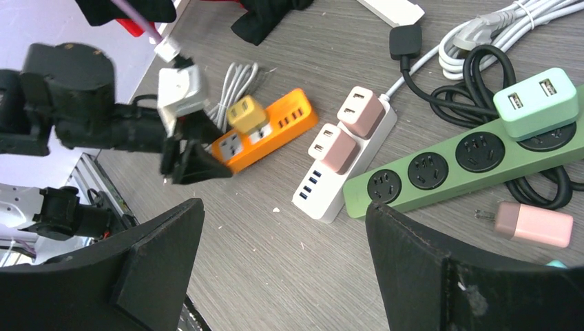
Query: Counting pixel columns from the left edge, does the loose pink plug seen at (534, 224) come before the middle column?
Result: no
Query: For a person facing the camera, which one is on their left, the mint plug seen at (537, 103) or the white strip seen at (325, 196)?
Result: the mint plug
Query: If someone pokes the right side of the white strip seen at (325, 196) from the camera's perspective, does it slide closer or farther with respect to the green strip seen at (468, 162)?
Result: farther
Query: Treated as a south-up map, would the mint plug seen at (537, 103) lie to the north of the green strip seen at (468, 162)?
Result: no
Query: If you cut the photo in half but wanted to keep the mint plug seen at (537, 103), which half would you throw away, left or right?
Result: left
